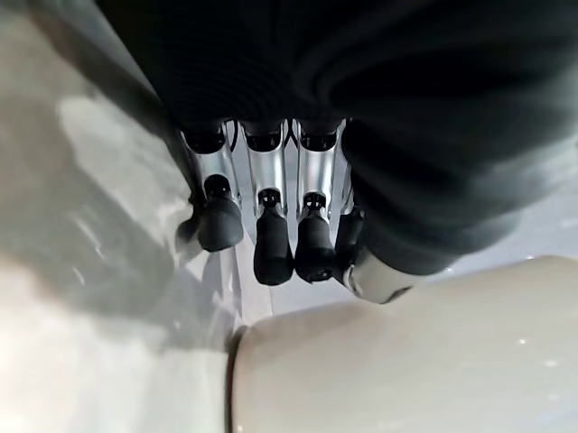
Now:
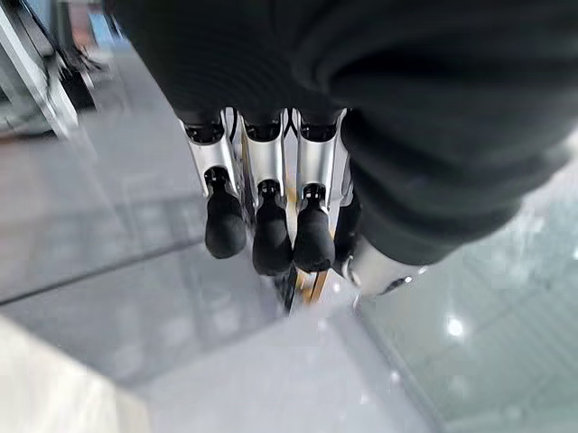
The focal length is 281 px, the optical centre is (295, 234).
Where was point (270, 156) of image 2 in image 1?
moved
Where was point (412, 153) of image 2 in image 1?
on the gripper
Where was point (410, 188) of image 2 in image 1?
on the gripper
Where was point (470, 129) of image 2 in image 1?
on the gripper
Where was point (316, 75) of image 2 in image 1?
on the gripper
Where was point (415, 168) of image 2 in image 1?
on the gripper
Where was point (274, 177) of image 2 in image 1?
moved
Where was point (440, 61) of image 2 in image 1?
on the gripper
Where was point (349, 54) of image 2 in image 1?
on the gripper
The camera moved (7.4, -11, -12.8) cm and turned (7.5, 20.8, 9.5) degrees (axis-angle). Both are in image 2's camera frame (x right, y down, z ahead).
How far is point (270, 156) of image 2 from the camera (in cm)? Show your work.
Same point in image 1: it moved, so can't triangulate
Depth ≈ 13.2 cm
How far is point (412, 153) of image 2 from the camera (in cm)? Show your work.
Same point in image 1: it moves with the camera, so can't triangulate
Depth ≈ 6.4 cm
